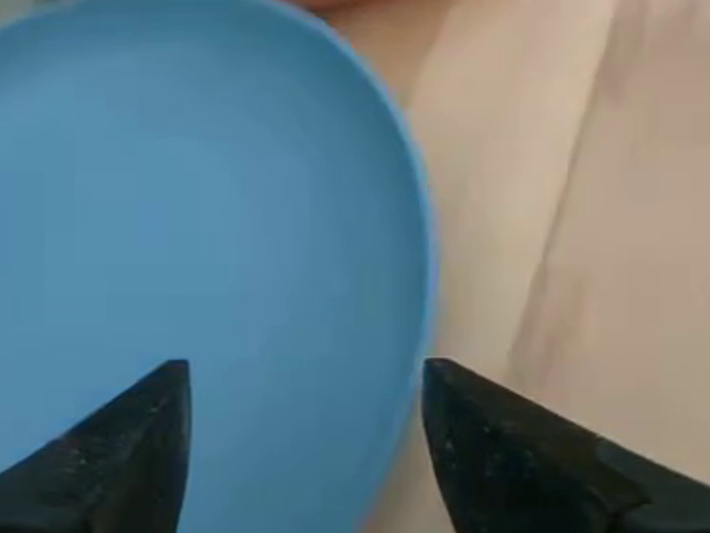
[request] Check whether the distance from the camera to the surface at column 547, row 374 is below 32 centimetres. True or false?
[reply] true
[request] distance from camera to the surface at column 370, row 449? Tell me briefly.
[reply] 13 centimetres.
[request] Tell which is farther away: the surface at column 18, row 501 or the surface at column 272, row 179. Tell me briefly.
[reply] The surface at column 272, row 179, I'd say.
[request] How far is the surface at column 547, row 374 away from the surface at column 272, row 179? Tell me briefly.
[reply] Approximately 8 centimetres.
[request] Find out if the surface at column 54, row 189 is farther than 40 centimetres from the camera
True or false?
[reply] false
